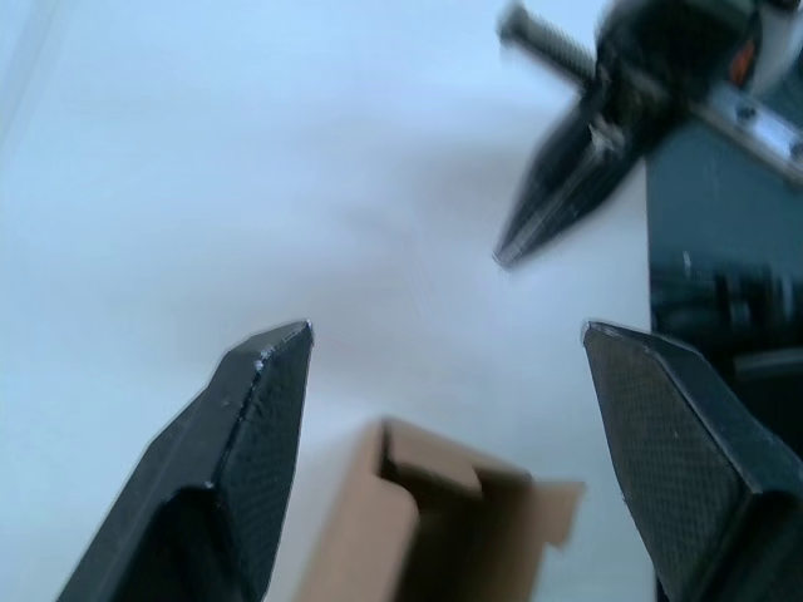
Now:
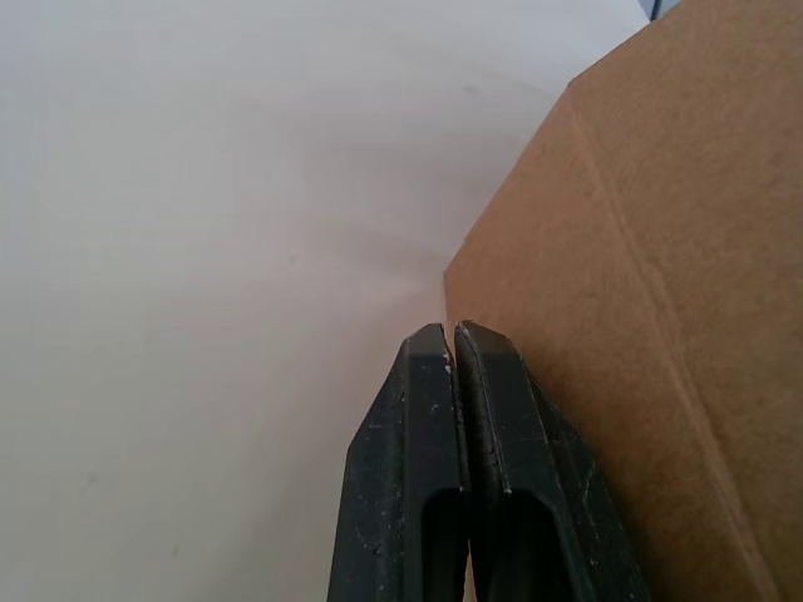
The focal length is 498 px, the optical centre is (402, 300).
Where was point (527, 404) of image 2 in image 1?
on the gripper
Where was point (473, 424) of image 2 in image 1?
on the gripper
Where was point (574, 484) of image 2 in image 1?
on the gripper
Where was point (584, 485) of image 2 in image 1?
on the gripper
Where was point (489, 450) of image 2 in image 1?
on the gripper
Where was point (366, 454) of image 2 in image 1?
on the gripper
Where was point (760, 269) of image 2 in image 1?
out of view
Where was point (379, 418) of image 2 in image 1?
on the gripper
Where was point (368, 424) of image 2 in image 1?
on the gripper
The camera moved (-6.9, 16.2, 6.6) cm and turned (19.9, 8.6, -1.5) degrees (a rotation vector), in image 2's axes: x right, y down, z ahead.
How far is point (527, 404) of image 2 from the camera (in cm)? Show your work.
Same point in image 1: it moves with the camera, so can't triangulate
Estimated depth ≈ 6.8 cm
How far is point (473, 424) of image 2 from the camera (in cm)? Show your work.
Same point in image 1: it moves with the camera, so can't triangulate
Estimated depth ≈ 6.8 cm
